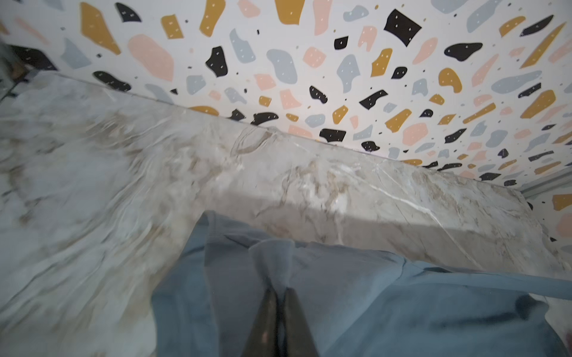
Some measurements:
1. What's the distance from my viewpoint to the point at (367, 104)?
37 centimeters
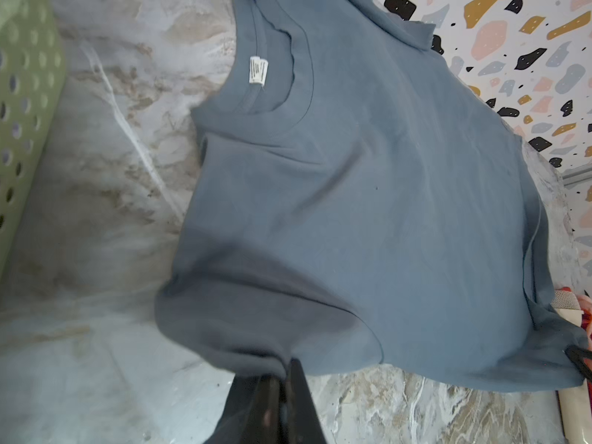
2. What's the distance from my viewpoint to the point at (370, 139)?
31 centimeters
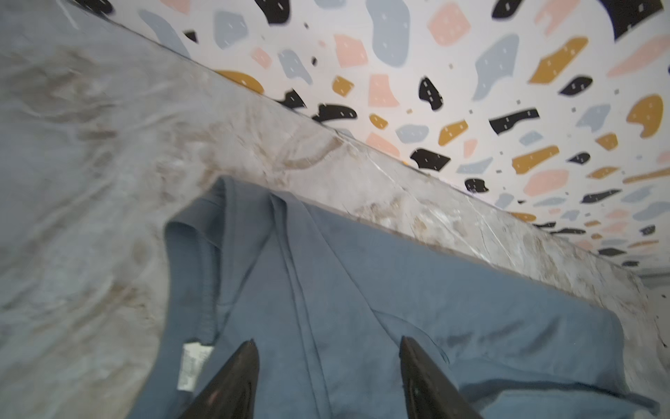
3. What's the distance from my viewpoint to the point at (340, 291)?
22 centimeters
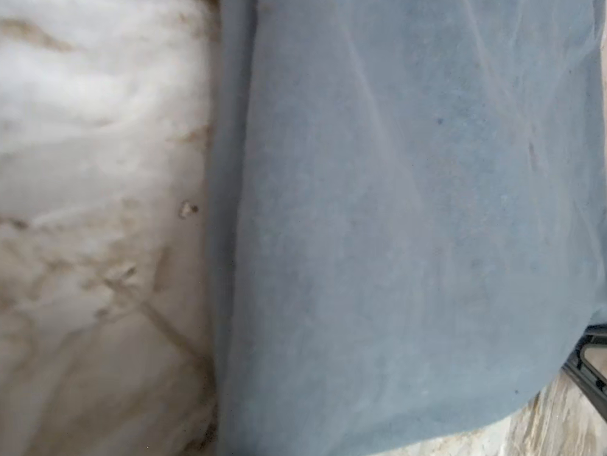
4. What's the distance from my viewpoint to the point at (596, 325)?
24 centimeters
